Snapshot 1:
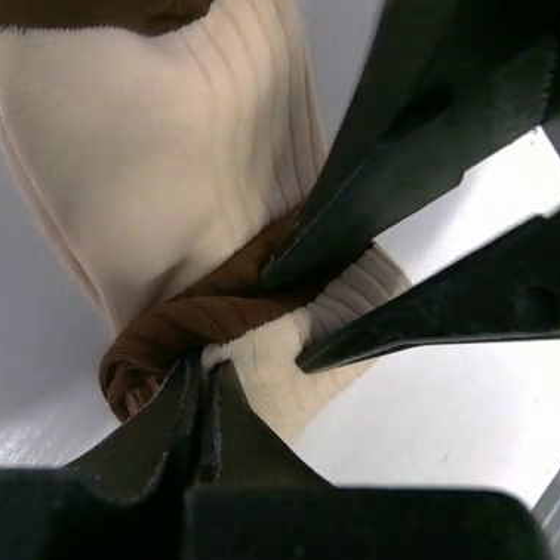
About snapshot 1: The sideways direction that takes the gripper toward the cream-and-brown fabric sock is left.
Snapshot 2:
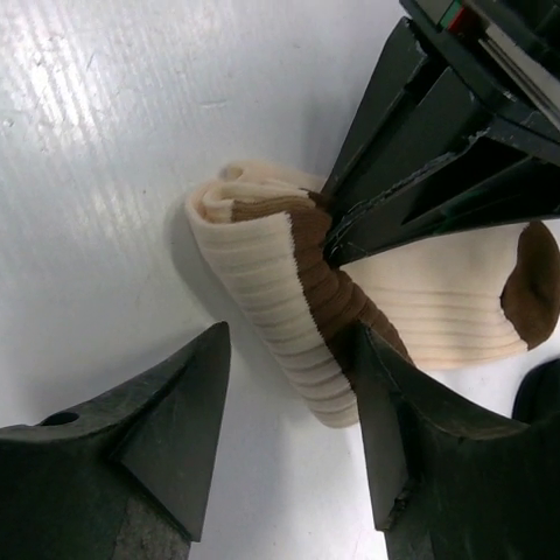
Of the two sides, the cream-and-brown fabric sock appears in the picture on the right.
